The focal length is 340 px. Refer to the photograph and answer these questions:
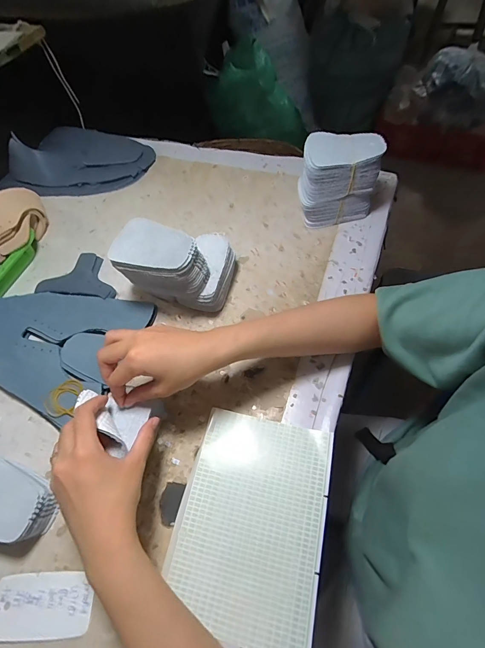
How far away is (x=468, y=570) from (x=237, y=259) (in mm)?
439

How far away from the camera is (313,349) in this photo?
0.392 meters

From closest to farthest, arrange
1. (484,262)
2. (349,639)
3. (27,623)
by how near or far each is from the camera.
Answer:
(27,623)
(349,639)
(484,262)

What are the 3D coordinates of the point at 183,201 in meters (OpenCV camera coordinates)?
(-0.106, -0.220, 0.614)

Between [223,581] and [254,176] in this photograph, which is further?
[254,176]

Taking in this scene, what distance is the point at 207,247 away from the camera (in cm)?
48.0

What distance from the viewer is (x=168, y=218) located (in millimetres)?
603

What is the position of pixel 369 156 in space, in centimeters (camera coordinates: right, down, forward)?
(17.0, -22.4, 45.6)

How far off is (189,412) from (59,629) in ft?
0.769

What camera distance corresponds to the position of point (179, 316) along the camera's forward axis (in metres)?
0.495

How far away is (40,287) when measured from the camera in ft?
1.744

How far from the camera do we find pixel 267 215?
1.889 feet

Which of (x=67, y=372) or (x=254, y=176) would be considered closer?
(x=67, y=372)

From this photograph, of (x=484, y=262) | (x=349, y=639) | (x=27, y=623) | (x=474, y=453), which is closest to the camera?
(x=474, y=453)

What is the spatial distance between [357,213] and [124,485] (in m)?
0.483

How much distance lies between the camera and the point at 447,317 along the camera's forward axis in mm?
312

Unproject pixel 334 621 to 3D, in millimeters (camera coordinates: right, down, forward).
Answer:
(127, 410, 471)

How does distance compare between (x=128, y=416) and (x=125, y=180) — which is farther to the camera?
(x=125, y=180)

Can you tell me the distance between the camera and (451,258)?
5.603 ft

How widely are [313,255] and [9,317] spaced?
46.0cm

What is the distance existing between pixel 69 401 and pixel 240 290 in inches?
10.63

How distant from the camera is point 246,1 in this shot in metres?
1.711

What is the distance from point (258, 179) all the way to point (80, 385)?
0.455m
